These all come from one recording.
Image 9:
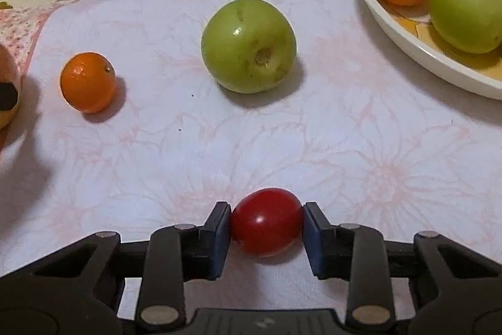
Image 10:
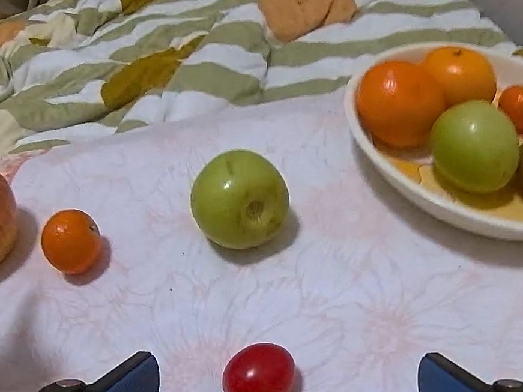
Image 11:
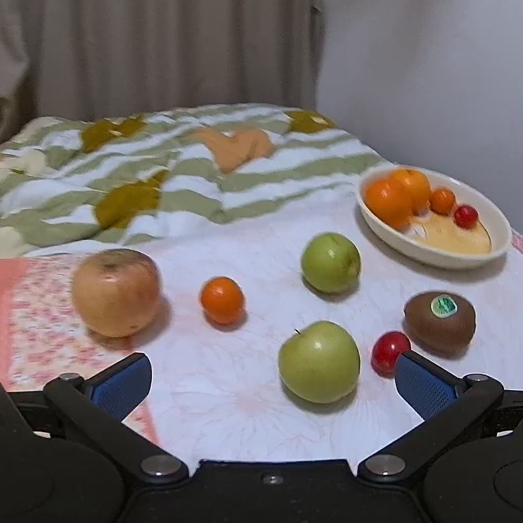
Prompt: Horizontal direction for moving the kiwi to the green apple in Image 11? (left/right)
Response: Left

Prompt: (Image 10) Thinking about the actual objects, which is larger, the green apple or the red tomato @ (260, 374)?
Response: The green apple

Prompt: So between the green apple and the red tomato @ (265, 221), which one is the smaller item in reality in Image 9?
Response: The red tomato

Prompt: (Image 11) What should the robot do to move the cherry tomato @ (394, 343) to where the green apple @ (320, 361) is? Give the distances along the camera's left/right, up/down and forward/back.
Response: 59 mm left / 3 mm down / 36 mm back

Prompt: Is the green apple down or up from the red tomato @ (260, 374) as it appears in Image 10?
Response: Up

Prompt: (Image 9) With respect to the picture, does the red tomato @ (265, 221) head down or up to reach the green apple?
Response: Up

